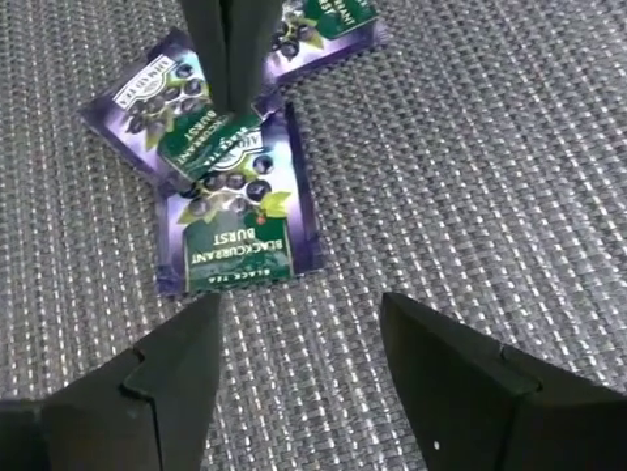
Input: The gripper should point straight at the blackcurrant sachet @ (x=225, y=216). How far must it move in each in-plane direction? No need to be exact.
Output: 3 centimeters left; 0 centimeters up.
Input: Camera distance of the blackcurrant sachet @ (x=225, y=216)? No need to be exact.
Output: 18 centimeters.
